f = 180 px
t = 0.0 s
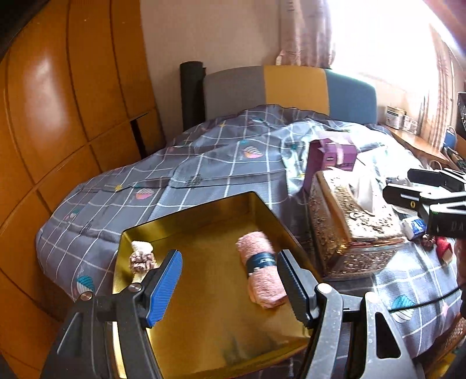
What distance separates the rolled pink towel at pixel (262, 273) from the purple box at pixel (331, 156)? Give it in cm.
~26.1 cm.
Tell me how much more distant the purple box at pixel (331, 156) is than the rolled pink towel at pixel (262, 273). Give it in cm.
~8.3 cm.
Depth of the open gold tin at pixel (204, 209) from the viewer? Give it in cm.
~34.4 cm.
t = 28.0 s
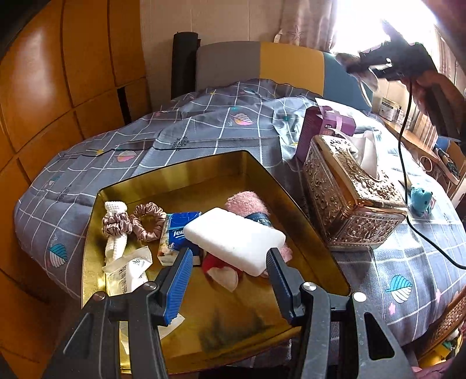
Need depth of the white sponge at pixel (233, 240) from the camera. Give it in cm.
~17.2 cm.
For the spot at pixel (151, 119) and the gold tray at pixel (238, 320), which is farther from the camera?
The spot at pixel (151, 119).
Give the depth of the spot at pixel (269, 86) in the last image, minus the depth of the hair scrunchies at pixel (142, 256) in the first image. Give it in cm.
54.7 cm.
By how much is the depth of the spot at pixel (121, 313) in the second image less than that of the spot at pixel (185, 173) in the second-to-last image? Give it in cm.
47.0 cm.
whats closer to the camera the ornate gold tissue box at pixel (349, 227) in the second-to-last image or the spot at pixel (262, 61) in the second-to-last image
The ornate gold tissue box at pixel (349, 227) in the second-to-last image.
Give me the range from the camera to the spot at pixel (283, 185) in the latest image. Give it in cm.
~31.5 cm.
